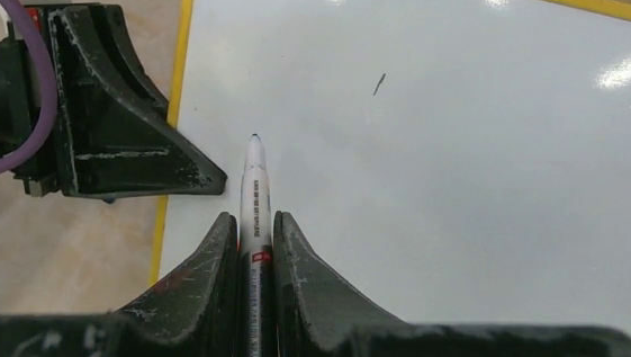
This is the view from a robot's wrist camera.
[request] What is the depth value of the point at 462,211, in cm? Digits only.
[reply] 23.8
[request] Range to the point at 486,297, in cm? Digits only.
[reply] 25.5
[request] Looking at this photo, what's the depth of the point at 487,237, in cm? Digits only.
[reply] 24.0
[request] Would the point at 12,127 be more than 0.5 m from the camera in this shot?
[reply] No.
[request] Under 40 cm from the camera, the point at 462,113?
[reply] Yes.
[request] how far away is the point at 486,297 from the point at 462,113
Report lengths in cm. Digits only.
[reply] 9.8
